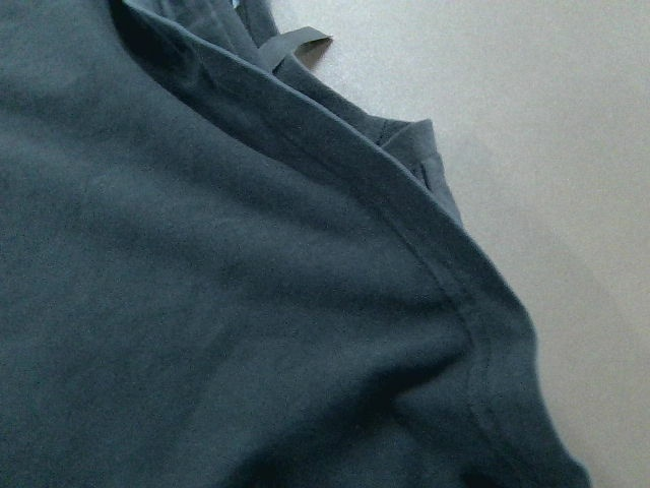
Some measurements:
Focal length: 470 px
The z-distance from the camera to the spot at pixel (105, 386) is 6.8 inches.
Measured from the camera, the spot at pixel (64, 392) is 6.8 inches away.
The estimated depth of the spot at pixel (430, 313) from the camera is 6.4 inches.
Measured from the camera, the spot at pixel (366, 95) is 8.7 inches away.
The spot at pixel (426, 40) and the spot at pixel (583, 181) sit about 4.0 inches from each other.
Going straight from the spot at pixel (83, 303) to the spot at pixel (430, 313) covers 5.2 inches.
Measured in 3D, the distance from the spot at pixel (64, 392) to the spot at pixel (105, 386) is 0.6 inches.
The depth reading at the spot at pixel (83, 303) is 7.2 inches.
